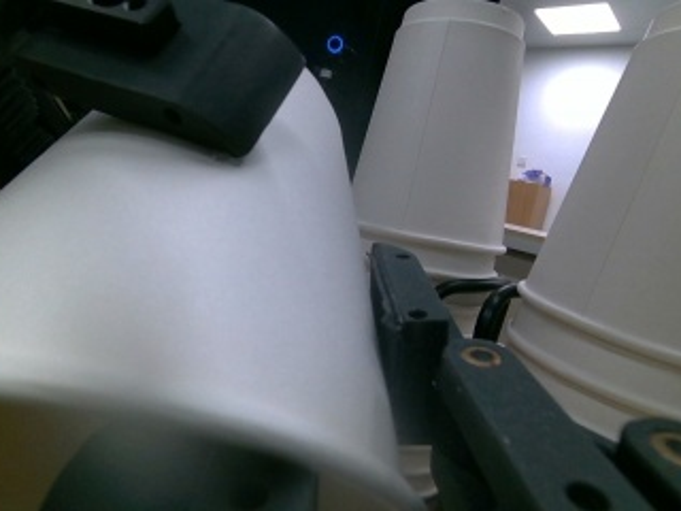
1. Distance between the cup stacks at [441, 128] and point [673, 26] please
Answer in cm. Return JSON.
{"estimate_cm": 8.5}
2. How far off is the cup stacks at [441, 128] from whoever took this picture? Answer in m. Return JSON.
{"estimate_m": 0.210}
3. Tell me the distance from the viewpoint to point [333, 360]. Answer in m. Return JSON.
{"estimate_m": 0.065}
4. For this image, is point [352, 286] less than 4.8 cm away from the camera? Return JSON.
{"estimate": false}
